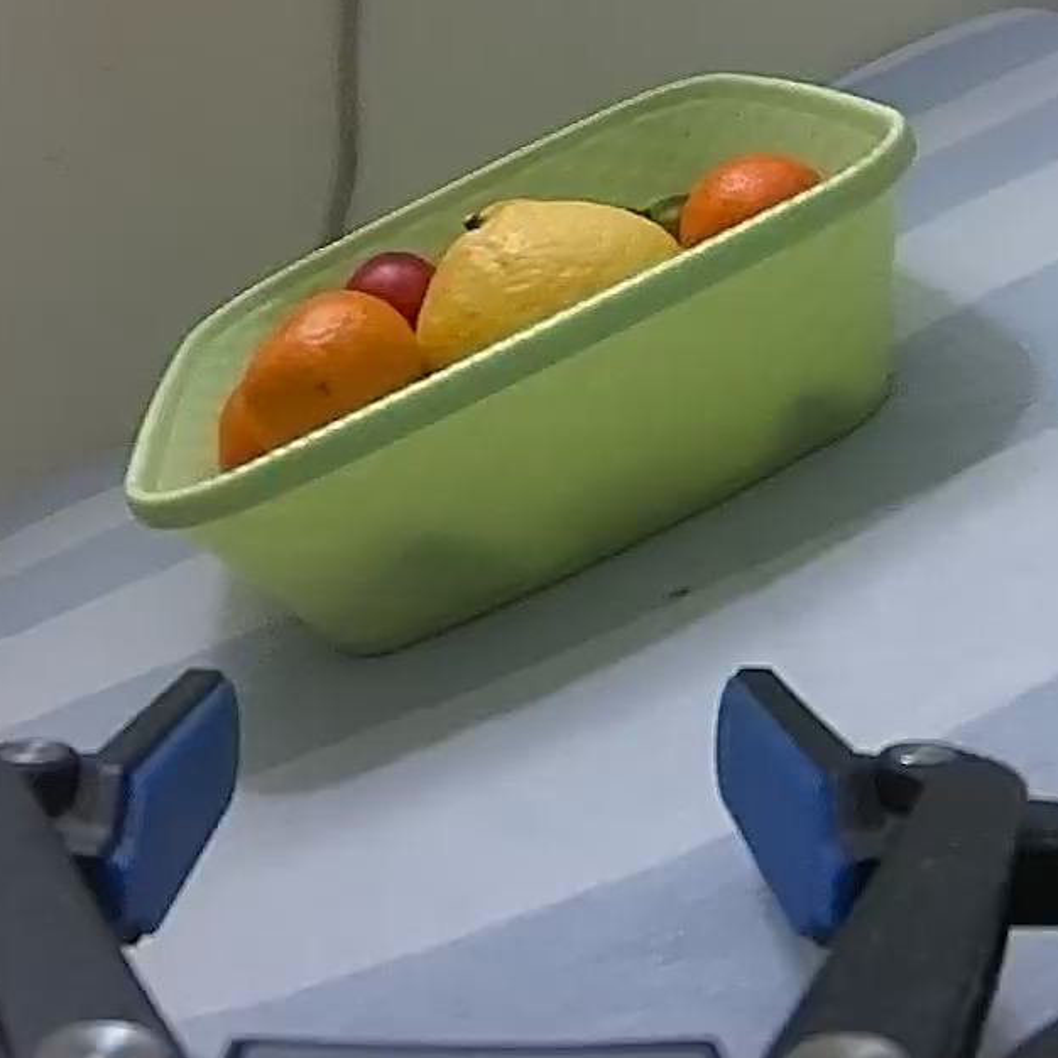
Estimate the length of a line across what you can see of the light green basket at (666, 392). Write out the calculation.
Real span ≈ 14.5 cm
Edges: (189, 535), (895, 190)
Span in the image = √((895 - 189)² + (535 - 190)²) = 786 px
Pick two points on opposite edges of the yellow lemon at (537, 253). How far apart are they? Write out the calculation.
Real span ≈ 4.6 cm
Edges: (421, 310), (626, 210)
Span in the image = √((626 - 421)² + (310 - 210)²) = 228 px
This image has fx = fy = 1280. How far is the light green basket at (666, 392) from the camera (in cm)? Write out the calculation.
Distance from the camera = focal length × real span / span in the image = 1280 × 14.5 / 786 = 23.6 cm
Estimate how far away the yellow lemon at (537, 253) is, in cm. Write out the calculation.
Distance from the camera = focal length × real span / span in the image = 1280 × 4.6 / 228 = 25.8 cm
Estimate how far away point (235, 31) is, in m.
0.49
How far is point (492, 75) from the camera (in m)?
0.50
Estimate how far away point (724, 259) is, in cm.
21.6
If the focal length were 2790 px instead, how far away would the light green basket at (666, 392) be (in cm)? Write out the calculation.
Distance from the camera = focal length × real span / span in the image = 2790 × 14.5 / 786 = 51.5 cm
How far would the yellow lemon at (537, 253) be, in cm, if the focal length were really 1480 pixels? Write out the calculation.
Distance from the camera = focal length × real span / span in the image = 1480 × 4.6 / 228 = 29.9 cm
